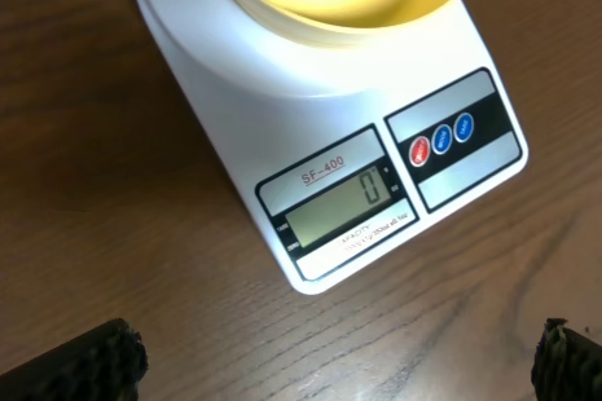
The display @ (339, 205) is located 116 mm from the end effector's fingertips.
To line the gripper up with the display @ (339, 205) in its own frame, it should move 1 mm left and 20 mm down.
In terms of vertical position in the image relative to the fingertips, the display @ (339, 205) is further up.
